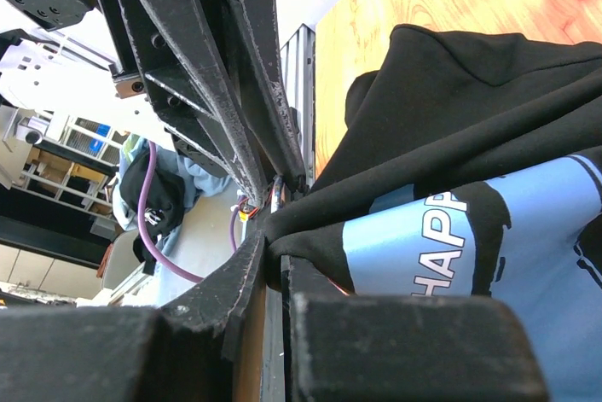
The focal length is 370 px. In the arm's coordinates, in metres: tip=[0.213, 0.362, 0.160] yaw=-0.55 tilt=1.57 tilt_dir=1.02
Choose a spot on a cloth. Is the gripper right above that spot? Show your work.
Cloth: pixel (494, 160)
Spot straight below the gripper: (458, 320)
Gap right in the picture ~ 0.073 m
Gap up in the picture ~ 0.025 m
Picture right, in the arm's axes = (cos(yaw), sin(yaw)) = (cos(-0.55), sin(-0.55)) = (0.853, -0.523)
Picture up, in the arm's axes = (-sin(yaw), cos(yaw)) = (0.523, 0.853)
Move = gap right * picture right + gap up * picture up = 0.073 * (0.853, -0.523) + 0.025 * (0.523, 0.853) = (0.075, -0.017) m
Target = tip + move = (0.213, 0.362) + (0.075, -0.017) = (0.288, 0.345) m
Distance to move = sqrt(0.075**2 + (-0.017)**2) = 0.077 m
Lined up (within 0.02 m)? 0.077 >= 0.02, so no
